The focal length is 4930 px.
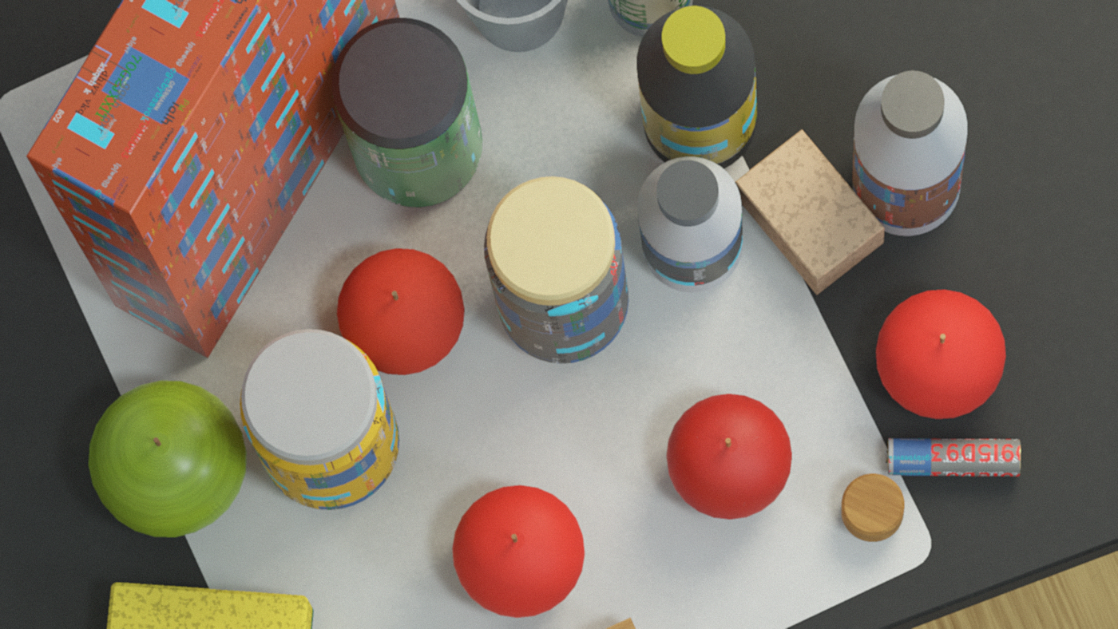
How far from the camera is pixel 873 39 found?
250.2 cm

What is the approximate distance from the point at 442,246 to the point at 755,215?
0.159 metres

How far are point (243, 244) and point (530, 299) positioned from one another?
163 mm

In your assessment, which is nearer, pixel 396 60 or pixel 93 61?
pixel 93 61

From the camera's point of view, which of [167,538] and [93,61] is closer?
[93,61]

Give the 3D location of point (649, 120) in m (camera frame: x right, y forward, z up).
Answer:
(0.045, 2.437, 0.096)

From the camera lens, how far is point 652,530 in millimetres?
2449

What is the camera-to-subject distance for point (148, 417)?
7.885ft

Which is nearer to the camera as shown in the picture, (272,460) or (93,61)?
(93,61)

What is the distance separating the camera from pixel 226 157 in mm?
2303

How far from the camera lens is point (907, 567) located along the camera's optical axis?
243.9 centimetres

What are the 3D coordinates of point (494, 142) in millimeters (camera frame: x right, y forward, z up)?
(-33, 2499, 87)

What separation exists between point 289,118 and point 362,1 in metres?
0.069

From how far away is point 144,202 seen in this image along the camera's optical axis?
220.6 cm

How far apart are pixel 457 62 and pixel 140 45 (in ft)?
0.723

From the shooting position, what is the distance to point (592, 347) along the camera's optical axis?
8.028ft

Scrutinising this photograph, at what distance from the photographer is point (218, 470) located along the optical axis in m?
2.406
